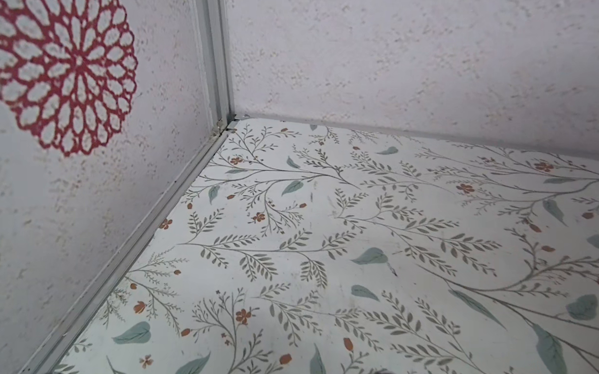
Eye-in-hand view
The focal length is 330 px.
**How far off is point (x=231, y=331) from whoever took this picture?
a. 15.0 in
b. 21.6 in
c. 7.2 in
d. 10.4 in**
d

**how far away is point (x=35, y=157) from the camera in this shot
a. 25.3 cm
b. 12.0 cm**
a

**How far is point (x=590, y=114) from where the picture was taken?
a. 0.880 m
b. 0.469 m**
b

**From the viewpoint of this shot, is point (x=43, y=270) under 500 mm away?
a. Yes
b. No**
a

